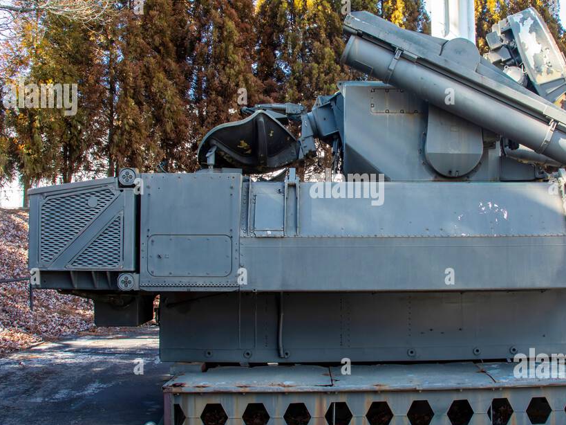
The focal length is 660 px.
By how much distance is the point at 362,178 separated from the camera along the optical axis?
6936mm

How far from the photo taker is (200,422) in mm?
6199

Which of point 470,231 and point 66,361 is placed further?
point 66,361

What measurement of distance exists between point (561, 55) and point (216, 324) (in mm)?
4819

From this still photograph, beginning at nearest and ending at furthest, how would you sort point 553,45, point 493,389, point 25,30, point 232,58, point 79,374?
point 493,389
point 553,45
point 79,374
point 25,30
point 232,58

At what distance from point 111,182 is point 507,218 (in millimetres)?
3755

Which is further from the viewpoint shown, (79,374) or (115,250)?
(79,374)

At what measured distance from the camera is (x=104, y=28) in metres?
19.2

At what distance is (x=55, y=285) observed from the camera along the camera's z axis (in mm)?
6454

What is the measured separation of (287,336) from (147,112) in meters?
13.4

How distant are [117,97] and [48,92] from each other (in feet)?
5.94

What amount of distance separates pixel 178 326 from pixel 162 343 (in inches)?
10.3

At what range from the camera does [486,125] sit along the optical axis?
657 cm

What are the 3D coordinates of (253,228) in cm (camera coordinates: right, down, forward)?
(-27, 15, 625)

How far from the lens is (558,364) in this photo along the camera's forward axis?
658cm

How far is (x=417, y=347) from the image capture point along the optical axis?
22.6ft

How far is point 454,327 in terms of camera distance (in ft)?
22.5

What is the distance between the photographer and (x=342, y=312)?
22.6ft

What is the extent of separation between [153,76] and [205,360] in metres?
13.6

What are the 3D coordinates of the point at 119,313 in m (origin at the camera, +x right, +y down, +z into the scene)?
(-1.67, 1.04, 7.05)

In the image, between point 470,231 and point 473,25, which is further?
point 473,25

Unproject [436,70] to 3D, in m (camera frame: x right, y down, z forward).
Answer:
(1.54, -1.43, 6.57)

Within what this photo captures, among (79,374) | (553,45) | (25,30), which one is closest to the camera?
(553,45)
